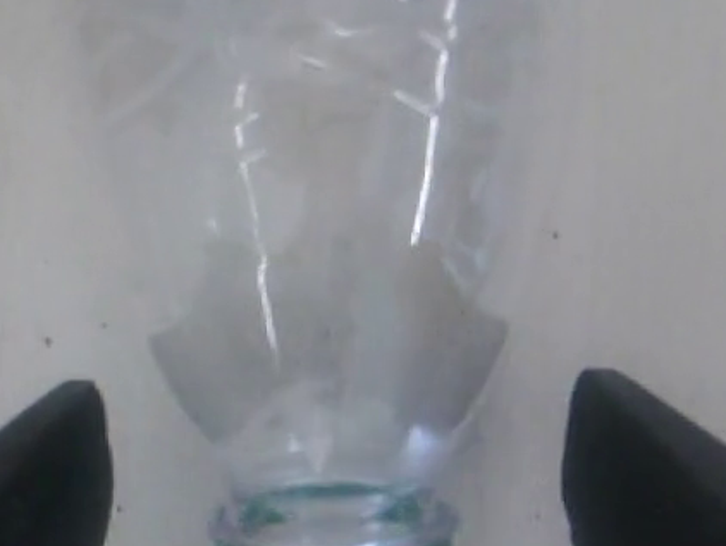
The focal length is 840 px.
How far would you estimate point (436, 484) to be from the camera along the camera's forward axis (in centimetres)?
14.2

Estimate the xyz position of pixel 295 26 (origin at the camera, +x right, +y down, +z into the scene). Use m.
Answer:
(-0.012, -0.042, 0.146)

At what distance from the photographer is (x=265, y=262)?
14.6 cm

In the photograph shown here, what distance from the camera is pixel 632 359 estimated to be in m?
0.141

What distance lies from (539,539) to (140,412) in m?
0.071

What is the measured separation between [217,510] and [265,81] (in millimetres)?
74

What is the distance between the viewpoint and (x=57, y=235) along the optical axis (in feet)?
0.492

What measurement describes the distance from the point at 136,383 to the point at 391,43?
0.241 ft

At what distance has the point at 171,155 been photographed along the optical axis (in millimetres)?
148

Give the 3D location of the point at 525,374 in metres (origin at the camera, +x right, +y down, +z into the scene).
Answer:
(0.027, 0.017, 0.142)

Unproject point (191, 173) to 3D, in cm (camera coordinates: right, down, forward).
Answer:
(-3.0, -1.8, 14.8)

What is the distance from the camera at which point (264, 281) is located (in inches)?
5.74

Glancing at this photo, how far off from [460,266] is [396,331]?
1.5 centimetres

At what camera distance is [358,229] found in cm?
14.4

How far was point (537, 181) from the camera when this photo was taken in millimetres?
141

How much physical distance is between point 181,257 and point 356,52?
0.047 metres

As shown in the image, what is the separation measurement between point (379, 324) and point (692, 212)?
0.053 m

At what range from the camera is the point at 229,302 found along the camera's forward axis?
147 mm
